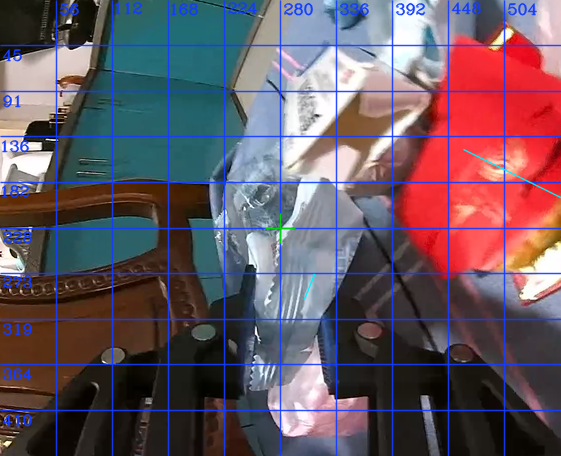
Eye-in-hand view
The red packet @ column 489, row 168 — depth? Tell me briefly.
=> The depth is 6 centimetres.
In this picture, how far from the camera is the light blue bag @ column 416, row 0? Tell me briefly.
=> 9 centimetres from the camera.
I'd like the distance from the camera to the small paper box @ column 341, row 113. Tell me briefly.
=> Approximately 8 centimetres.
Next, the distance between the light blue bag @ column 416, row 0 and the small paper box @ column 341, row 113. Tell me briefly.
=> I get 7 centimetres.
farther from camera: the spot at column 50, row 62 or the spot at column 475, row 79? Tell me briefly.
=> Looks like the spot at column 50, row 62.
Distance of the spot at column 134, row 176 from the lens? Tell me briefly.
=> Around 84 centimetres.
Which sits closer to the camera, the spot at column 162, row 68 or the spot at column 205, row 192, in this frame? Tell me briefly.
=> Closer: the spot at column 205, row 192
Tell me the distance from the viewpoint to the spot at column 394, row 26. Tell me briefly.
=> It's roughly 10 centimetres from the lens.
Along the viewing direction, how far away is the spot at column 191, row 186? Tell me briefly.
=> About 36 centimetres from the camera.
